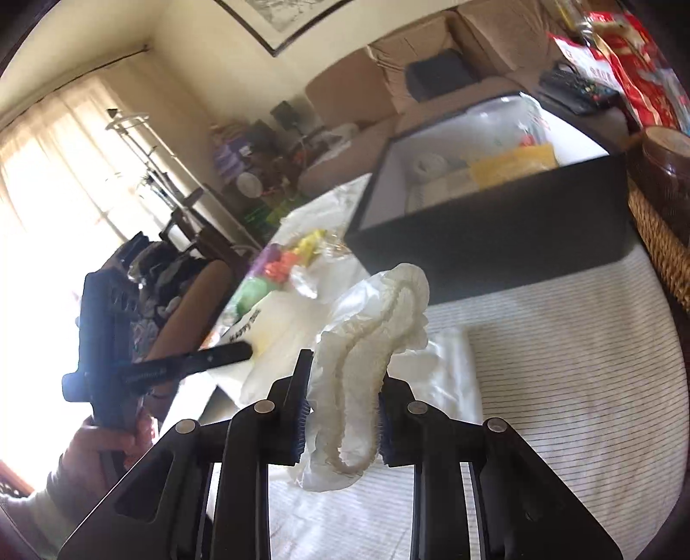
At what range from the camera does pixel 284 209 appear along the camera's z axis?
159.9 centimetres

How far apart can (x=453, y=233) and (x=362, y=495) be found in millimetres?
237

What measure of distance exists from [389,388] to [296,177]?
1.504 meters

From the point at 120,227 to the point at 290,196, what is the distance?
1.234 meters

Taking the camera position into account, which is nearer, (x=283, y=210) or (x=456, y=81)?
(x=456, y=81)

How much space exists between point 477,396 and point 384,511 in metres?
0.119

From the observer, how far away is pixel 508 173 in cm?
28.1

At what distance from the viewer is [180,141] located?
64.28 inches

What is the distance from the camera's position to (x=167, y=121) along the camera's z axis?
5.041 ft

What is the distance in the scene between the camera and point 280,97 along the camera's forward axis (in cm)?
163.7

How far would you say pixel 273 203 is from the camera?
5.515 feet

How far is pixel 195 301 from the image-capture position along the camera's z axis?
41.47 inches

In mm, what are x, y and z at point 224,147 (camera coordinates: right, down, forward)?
(-942, -1136, 1811)

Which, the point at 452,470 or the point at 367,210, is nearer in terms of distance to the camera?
the point at 452,470

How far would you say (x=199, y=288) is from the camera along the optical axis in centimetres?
108.7

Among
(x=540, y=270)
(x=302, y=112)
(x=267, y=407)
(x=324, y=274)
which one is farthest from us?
(x=302, y=112)

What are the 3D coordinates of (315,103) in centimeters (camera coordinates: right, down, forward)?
(-17.1, -126.7, 151.0)
